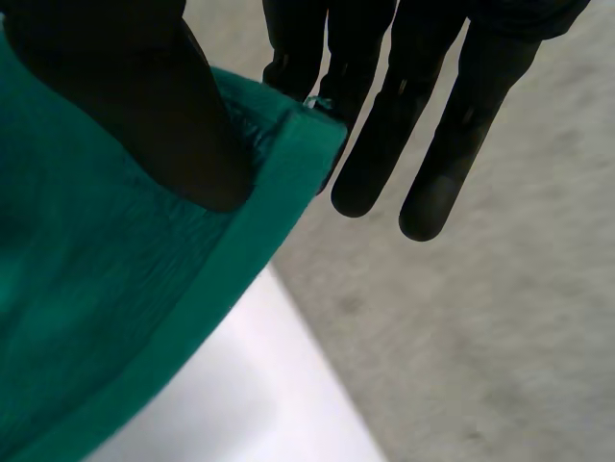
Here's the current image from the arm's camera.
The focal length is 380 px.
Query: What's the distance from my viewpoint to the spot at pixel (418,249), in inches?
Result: 19.0
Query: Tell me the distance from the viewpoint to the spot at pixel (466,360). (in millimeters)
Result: 439
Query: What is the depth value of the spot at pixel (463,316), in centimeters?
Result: 44.8
